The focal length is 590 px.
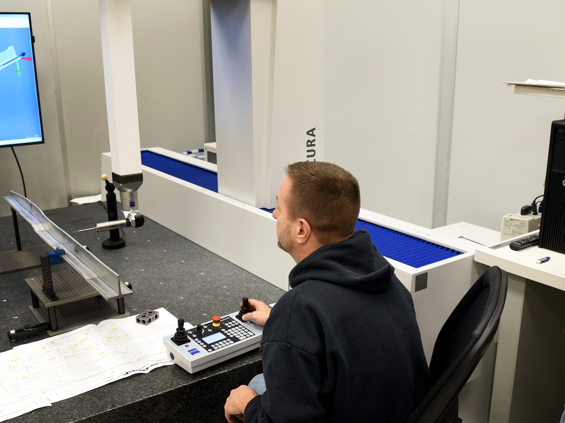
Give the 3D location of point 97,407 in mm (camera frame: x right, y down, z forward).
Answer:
(-405, 430, 1283)

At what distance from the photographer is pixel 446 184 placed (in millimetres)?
3236

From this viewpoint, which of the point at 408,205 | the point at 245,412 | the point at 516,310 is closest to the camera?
the point at 245,412

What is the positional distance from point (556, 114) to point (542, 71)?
218 mm

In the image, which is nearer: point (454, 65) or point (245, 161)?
point (245, 161)

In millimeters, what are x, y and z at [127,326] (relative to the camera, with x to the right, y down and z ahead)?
(-429, 321, 1628)

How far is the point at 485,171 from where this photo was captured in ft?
9.89

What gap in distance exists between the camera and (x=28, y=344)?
60.9 inches

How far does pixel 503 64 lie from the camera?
112 inches

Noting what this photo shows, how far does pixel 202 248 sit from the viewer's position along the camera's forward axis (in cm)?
225

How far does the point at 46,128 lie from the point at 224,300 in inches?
61.5

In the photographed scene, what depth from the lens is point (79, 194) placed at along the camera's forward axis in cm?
301

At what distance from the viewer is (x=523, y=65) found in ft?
9.11

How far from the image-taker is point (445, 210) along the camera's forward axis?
3.29 meters

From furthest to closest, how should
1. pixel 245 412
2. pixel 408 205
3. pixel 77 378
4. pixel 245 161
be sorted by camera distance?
pixel 408 205
pixel 245 161
pixel 77 378
pixel 245 412

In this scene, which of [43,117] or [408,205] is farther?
[408,205]

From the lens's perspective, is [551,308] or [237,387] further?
[551,308]

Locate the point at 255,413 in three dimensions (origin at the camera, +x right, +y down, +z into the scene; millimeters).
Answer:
(-52, 386, 1103)

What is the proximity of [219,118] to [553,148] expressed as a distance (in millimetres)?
1130

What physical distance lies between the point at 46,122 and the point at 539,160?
7.69ft

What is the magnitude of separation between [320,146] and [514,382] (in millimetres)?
1015

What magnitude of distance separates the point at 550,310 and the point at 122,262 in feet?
4.74

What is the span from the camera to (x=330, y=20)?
3.64 meters
